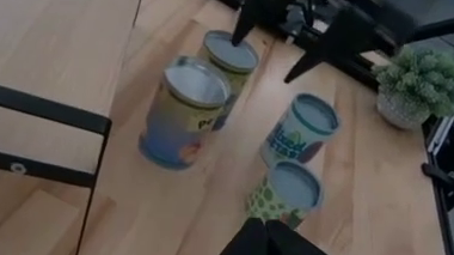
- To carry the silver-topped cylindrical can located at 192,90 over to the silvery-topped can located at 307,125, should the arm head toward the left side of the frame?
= no
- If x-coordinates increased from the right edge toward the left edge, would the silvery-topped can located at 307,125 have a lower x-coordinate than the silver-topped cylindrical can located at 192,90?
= yes
